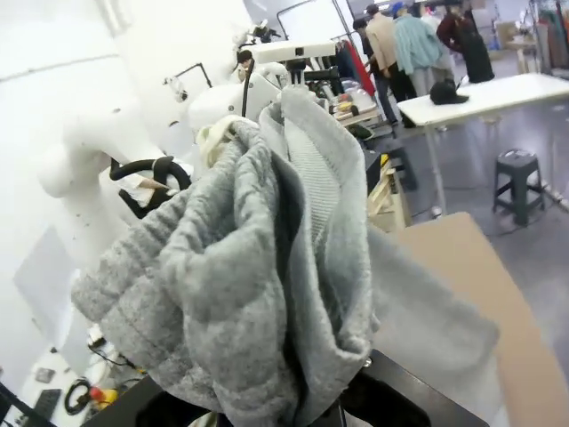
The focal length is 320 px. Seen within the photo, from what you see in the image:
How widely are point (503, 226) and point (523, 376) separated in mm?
1852

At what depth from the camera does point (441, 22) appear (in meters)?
2.912

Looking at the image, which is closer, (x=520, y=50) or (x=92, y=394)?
(x=92, y=394)

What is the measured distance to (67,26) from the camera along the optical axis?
106.79 inches

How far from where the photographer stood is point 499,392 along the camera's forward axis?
1.158ft

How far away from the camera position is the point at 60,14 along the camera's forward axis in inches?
102.34

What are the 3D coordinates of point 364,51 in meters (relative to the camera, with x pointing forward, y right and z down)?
(3.677, 1.022, -2.208)

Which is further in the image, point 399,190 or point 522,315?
point 399,190

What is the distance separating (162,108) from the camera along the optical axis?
3915mm

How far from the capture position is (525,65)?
10.290 ft

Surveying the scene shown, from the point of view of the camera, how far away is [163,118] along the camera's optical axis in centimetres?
397.8

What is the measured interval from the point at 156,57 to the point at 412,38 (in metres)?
3.182

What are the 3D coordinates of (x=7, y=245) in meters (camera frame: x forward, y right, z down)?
(1.887, -2.229, 0.184)

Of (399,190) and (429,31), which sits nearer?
(399,190)

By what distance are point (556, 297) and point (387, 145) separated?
106.96 inches

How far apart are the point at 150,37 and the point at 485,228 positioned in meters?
4.286

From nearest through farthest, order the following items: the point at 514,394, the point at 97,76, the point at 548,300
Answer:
the point at 514,394 < the point at 548,300 < the point at 97,76

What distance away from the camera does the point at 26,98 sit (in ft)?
7.143

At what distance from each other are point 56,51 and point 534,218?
4745 millimetres

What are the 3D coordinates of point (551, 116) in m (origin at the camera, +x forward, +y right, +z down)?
(2.786, 3.246, -1.279)

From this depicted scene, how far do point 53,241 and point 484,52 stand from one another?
4.144 m

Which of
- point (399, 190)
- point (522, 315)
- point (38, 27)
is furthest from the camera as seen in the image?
point (38, 27)

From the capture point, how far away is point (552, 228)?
157.3cm
